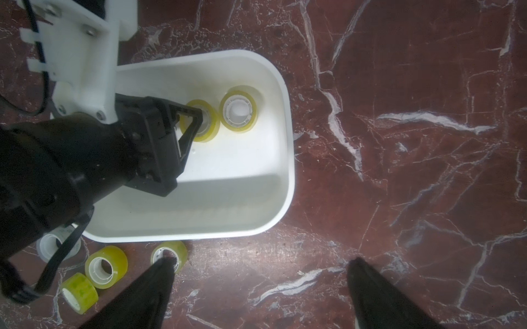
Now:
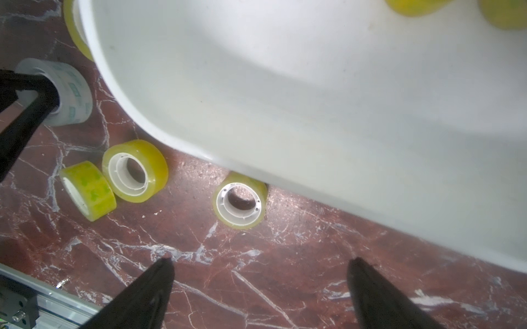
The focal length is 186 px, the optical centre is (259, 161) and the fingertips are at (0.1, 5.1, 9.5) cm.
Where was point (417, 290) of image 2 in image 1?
[298, 272]
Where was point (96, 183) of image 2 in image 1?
[82, 284]
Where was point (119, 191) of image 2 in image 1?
[98, 284]
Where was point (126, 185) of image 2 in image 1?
[102, 278]
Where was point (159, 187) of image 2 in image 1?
[123, 271]
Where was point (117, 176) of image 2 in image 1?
[95, 274]
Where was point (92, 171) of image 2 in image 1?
[80, 277]
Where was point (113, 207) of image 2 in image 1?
[96, 298]
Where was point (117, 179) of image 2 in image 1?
[95, 277]
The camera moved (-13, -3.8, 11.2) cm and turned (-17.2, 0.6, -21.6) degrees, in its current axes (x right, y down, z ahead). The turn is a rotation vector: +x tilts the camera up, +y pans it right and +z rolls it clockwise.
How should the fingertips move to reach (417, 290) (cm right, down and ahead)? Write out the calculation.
Same point in image 1: (298, 272)
Lens distortion: small
Corrected for the turn = (298, 272) rotated by (17.2, -0.6, 21.6) degrees = (263, 212)
Parallax in x = 263 − 417 = -154 px
Pixels from centre = 263 − 259 = 4 px
Depth = (focal length × move right − pixels from centre × move ahead) ÷ parallax = (186 × (-13) − 4 × 11.2) ÷ (-154) = (-2418 − 44.8) ÷ (-154) = -2462.8 ÷ (-154) = 16.0 cm
Right of the camera ≈ 13.7 cm
Down from the camera ≈ 10.4 cm
From the fingertips = (right, down, depth) − fingertips = (13.7, 10.4, 16.0) − (0.1, 5.1, 9.5) = (13.6, 5.3, 6.5) cm
Between the fingers? no
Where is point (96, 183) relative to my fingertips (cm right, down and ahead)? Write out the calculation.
Same point in image 1: (82, 284)
Lens distortion: small, but non-square pixels can throw off triangulation
Estimated depth ≈ 15.4 cm
Right of the camera = (x − centre x) × depth ÷ focal length = (96 − 259) × 15.4 ÷ 186 = -13.5 cm
Down from the camera = (y − centre y) × depth ÷ focal length = (183 − 161) × 15.4 ÷ 186 = 1.8 cm
From the fingertips = (right, down, depth) − fingertips = (-13.5, 1.8, 15.4) − (0.1, 5.1, 9.5) = (-13.6, -3.3, 5.9) cm
Between the fingers? no
